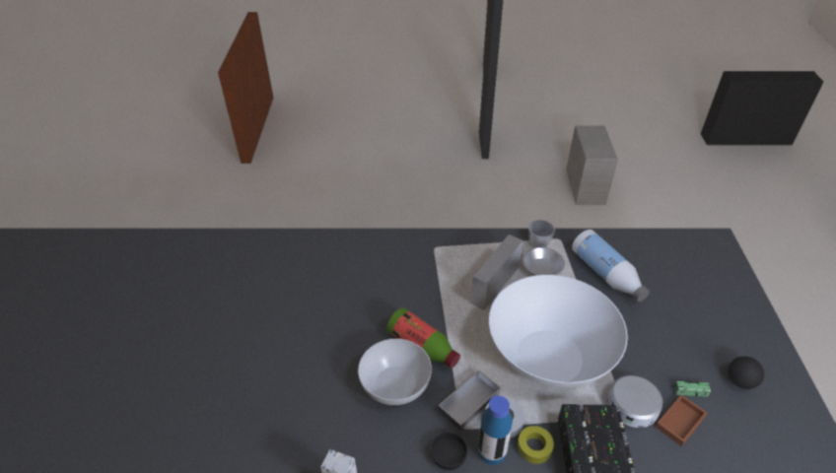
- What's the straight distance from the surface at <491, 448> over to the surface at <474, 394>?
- Approximately 0.135 metres
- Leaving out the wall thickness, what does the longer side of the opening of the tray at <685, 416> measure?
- Approximately 0.070 metres
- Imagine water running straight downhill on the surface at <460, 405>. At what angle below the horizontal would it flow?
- Approximately 0 degrees
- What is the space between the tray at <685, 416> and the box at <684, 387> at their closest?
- Approximately 0.009 metres
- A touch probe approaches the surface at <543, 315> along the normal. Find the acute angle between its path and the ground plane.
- Approximately 37 degrees
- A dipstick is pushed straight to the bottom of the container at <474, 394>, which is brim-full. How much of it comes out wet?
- Approximately 0.017 metres
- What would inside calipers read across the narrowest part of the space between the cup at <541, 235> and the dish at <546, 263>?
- Approximately 0.007 metres
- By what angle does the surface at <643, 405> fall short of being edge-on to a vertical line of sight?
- Approximately 90 degrees
